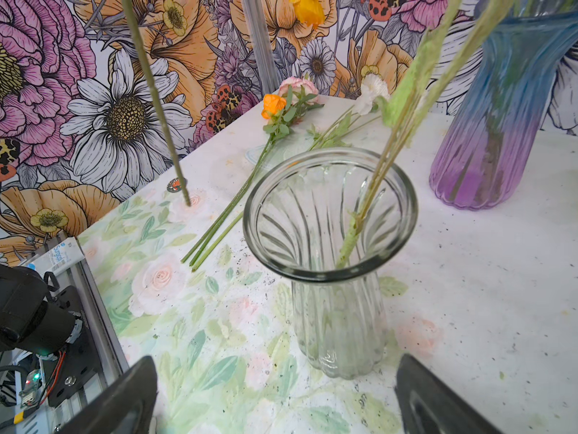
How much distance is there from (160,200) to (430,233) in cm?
55.1

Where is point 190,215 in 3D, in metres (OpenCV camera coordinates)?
(-0.211, -0.002, 0.504)

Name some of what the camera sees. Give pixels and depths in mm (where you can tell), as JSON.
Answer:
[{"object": "clear glass vase", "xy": [330, 241]}, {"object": "white tube", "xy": [60, 255], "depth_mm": 503}]

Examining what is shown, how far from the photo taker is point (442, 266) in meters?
0.327

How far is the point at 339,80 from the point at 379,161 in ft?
2.072

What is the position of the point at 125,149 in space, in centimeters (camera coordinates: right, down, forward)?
(-42.3, -16.2, 61.2)

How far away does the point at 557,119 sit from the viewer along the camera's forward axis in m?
0.447

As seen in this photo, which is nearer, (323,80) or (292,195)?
(292,195)

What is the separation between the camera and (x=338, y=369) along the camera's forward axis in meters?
0.244

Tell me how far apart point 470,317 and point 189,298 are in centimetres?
37.8

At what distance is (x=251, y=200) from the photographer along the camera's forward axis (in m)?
0.157

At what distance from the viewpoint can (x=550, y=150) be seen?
0.417 meters

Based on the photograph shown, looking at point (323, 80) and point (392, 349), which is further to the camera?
point (323, 80)

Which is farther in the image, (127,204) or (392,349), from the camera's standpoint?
(127,204)

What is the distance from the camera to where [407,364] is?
86 millimetres

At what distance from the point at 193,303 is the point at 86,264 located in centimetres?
29.5

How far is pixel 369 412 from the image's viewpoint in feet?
0.802

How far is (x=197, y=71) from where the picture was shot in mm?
674
